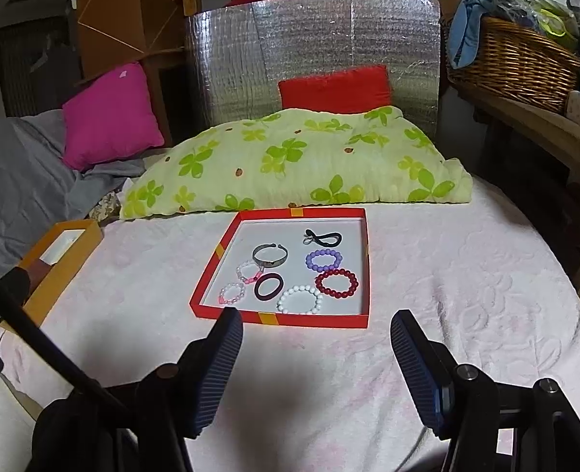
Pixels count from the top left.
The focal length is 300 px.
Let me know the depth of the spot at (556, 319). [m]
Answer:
Depth: 0.324 metres.
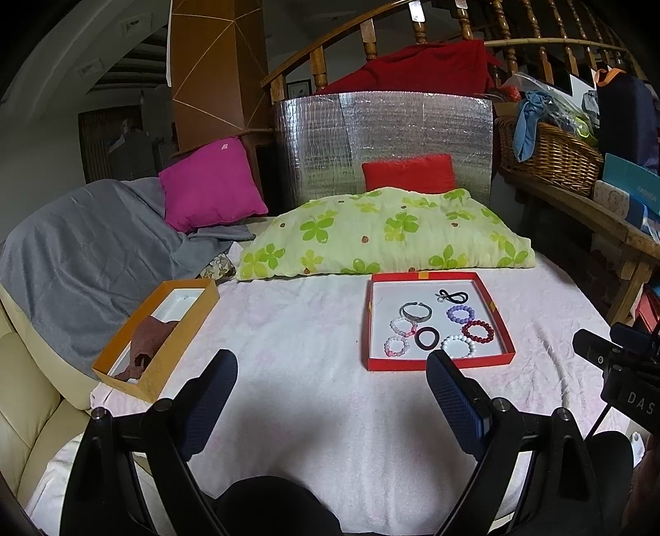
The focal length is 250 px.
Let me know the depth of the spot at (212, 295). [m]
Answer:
Depth: 0.618 metres.
